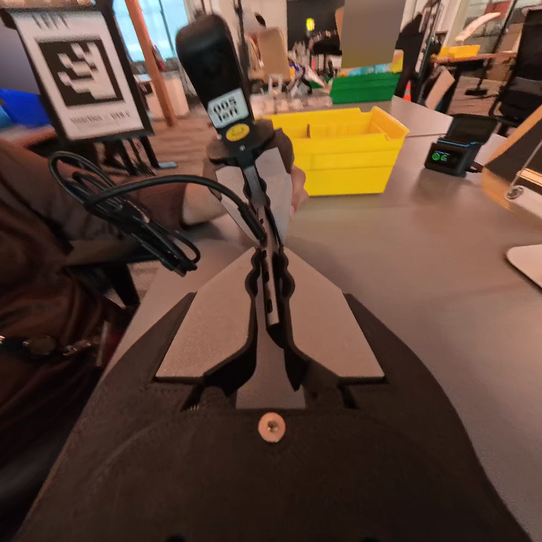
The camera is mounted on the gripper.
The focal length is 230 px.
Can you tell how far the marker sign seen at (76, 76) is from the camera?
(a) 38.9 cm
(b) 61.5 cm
(b) 61.5 cm
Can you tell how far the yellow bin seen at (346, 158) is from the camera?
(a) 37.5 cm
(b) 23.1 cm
(a) 37.5 cm
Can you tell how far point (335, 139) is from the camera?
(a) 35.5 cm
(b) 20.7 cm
(a) 35.5 cm
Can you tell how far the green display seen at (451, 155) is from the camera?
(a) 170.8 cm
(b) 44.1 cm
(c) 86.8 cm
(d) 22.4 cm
(b) 44.1 cm
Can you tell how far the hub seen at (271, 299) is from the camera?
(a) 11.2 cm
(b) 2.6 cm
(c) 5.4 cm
(a) 11.2 cm
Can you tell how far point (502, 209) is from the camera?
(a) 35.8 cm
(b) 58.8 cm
(a) 35.8 cm
